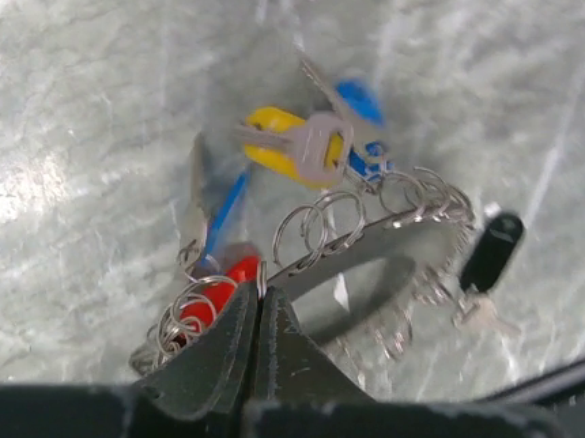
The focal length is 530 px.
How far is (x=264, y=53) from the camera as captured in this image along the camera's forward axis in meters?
0.21

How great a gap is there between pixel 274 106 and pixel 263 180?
0.03 meters

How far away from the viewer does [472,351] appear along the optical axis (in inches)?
12.36

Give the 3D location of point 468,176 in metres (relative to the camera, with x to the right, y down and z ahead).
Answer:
(0.085, -0.021, 0.259)

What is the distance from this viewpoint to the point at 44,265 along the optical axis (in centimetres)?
21.6

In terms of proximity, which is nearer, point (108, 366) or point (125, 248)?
point (125, 248)

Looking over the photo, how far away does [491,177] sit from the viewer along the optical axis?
0.863ft

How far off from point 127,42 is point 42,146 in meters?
0.05

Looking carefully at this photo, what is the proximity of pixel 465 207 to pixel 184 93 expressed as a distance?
5.59 inches

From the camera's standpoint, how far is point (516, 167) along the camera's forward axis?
0.870ft

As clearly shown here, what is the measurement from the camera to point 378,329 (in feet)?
0.93

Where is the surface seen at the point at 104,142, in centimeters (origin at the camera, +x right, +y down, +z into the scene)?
(-7.2, -2.9, 20.3)

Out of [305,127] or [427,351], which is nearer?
[305,127]

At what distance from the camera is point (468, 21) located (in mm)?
225

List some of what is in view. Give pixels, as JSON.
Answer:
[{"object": "keyring", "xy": [332, 223]}]

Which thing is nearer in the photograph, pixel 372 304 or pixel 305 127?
pixel 305 127

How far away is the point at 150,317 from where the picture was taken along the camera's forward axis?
0.24 metres

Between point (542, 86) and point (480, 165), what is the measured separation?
1.77 inches
